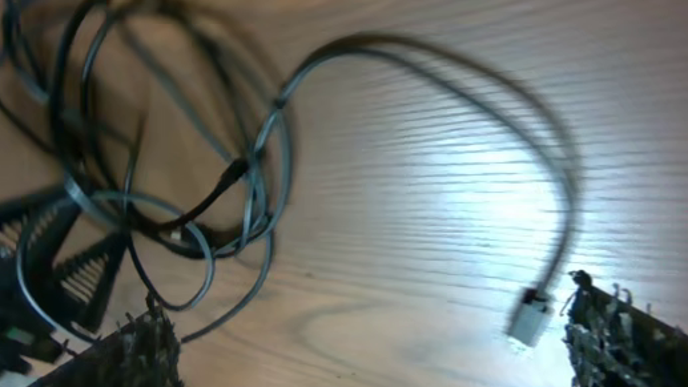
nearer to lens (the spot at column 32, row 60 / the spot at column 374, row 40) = The spot at column 374, row 40.
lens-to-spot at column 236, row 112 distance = 24.9cm.
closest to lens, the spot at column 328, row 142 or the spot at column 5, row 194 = The spot at column 328, row 142.
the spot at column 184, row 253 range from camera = 34.4cm.
